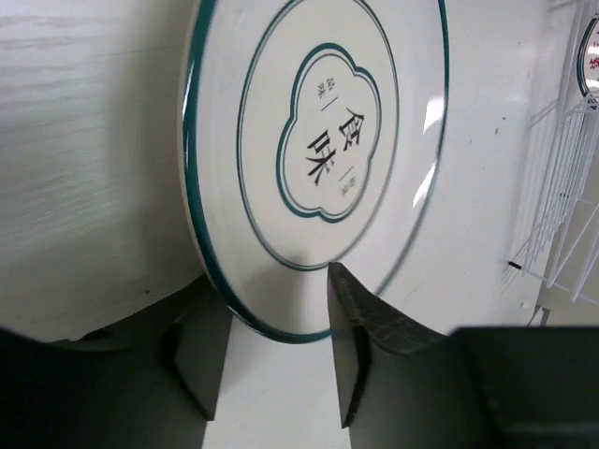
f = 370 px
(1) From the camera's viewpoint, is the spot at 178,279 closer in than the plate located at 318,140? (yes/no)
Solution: Yes
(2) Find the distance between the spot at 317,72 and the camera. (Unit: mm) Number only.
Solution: 145
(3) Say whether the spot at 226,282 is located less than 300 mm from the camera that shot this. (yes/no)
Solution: Yes
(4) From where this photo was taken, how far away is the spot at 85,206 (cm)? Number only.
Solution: 10
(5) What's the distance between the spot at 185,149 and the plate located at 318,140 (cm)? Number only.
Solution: 7
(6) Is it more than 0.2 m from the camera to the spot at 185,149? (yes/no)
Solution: No
